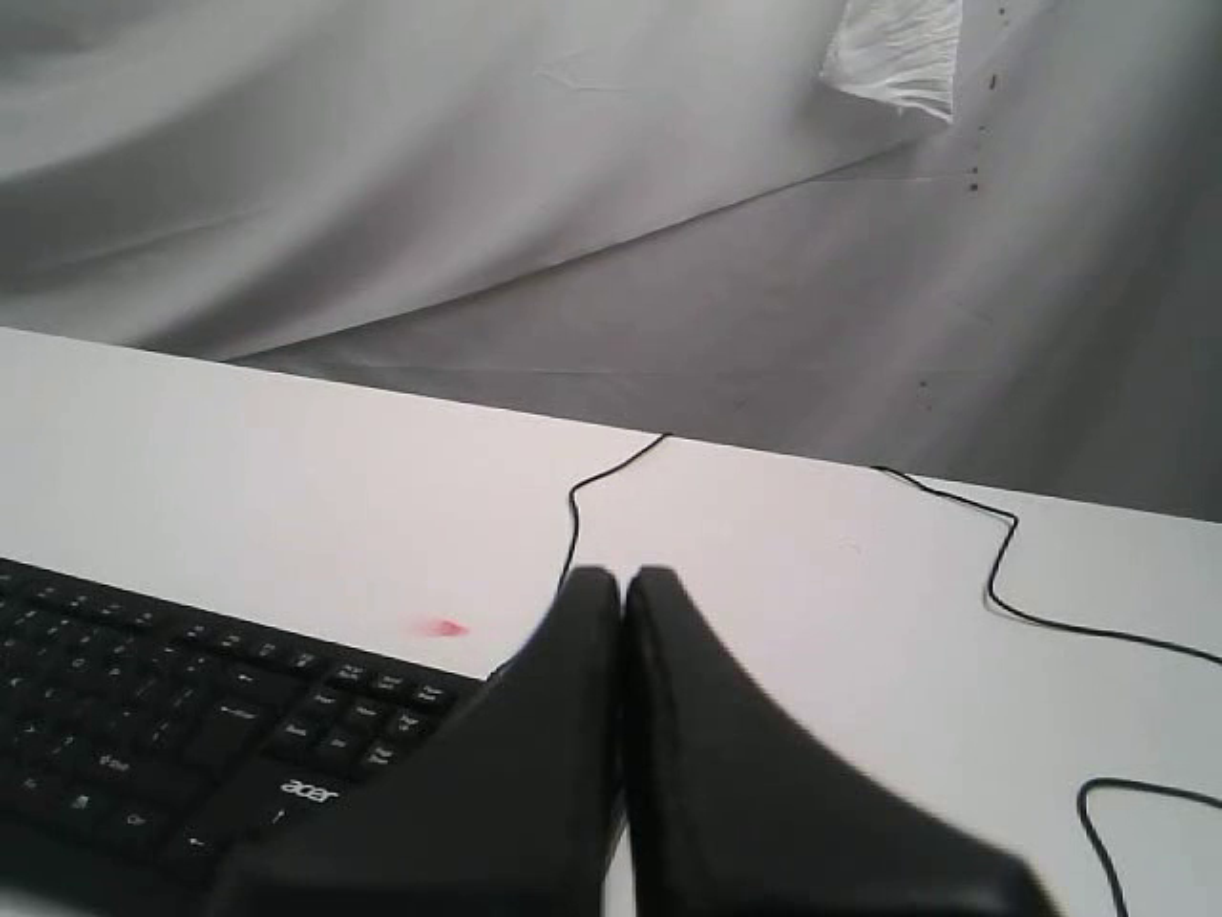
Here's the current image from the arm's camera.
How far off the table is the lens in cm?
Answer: 29
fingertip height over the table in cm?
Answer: 21
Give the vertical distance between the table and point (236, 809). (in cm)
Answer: 2
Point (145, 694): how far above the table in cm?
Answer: 2
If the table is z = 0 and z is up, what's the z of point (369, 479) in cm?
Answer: 0
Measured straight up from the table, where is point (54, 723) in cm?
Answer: 2
